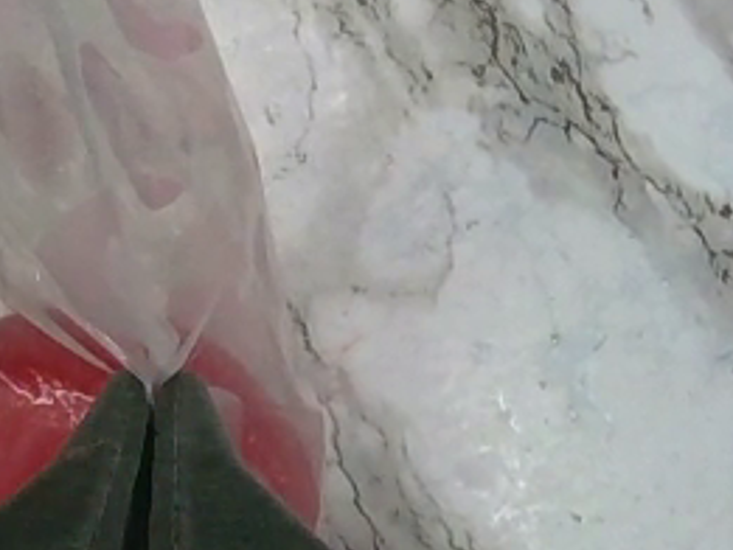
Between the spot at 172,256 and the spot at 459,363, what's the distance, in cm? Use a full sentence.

Measured point to point, the spot at 172,256 and the spot at 459,363 are 6.4 centimeters apart.

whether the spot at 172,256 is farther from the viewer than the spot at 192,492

Yep

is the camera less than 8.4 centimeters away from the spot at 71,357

Nope

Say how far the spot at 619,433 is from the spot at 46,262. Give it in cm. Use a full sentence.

Measured in 3D, the distance from the spot at 619,433 to the spot at 46,262 is 12.4 centimeters.

